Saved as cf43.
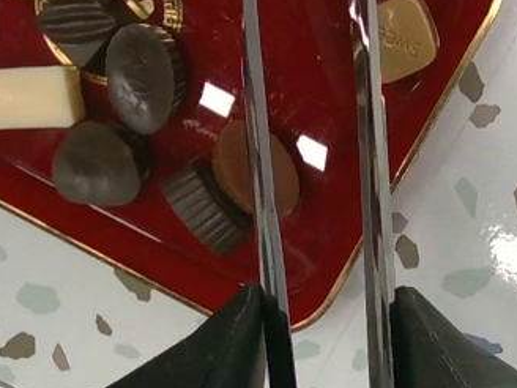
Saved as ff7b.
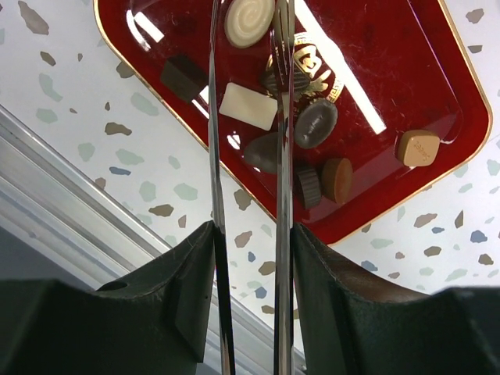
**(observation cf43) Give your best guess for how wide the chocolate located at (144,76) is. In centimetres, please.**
2.5 cm

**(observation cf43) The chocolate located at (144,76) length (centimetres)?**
3.6 cm

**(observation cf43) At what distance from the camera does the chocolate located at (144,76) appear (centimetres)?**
20.7 cm

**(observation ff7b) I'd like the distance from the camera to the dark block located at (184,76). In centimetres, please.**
18.3 cm

